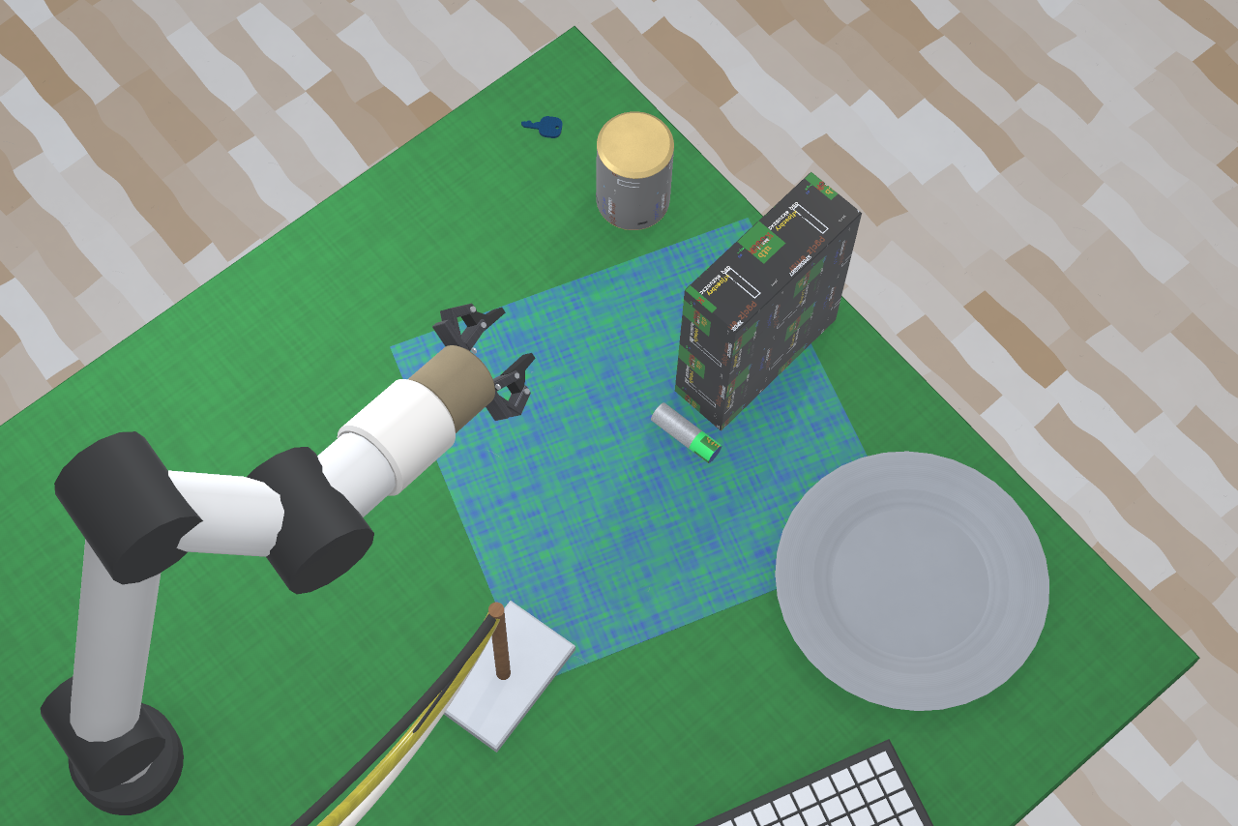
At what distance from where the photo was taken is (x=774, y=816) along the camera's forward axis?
6.096 feet

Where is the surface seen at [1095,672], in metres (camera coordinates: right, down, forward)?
(0.434, 0.237, 1.934)

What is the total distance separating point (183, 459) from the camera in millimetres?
2004

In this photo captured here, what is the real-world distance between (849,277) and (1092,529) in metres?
0.496

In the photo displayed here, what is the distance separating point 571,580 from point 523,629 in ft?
0.225

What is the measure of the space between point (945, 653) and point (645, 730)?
283 millimetres

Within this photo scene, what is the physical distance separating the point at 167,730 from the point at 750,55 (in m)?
1.669

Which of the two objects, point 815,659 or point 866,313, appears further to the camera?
point 866,313

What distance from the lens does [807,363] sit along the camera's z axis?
2.055 m

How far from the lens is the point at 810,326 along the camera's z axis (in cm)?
201.6

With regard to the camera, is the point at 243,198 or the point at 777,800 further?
the point at 243,198

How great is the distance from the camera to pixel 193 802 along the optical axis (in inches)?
73.69

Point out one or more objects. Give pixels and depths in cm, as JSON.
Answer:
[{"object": "battery", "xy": [686, 432], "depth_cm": 200.1}, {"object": "plate", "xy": [912, 580], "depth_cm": 196.2}]

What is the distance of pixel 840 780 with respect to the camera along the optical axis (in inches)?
73.71

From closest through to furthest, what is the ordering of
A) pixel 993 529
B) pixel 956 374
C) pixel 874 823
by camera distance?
pixel 874 823
pixel 993 529
pixel 956 374

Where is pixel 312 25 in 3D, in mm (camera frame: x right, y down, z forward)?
(-462, -584, 3201)

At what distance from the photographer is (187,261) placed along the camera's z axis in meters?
3.034

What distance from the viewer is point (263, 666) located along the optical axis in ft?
6.309
